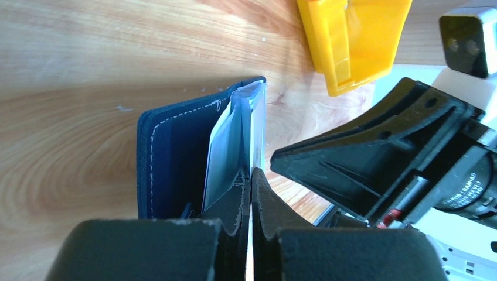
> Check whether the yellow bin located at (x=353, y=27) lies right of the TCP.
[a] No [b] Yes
b
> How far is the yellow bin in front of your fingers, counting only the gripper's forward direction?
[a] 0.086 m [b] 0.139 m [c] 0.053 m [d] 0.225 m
d
